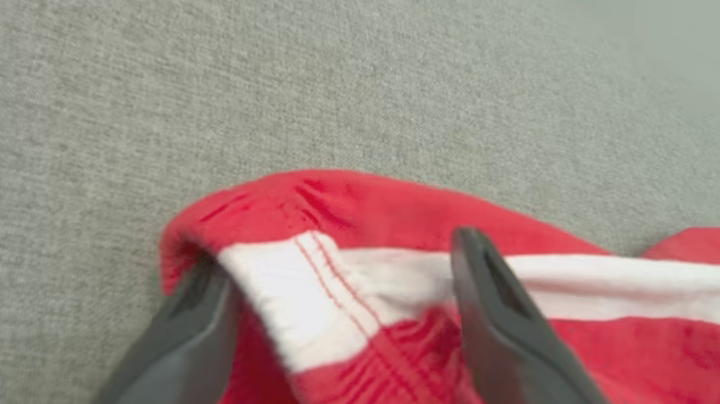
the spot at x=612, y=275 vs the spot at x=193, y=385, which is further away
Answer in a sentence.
The spot at x=612, y=275 sits farther back.
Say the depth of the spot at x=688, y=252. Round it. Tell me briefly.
Looks like 8 in.
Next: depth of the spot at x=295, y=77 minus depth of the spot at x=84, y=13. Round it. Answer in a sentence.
The gap is 1 in.
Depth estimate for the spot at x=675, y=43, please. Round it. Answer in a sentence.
I'd say 32 in.
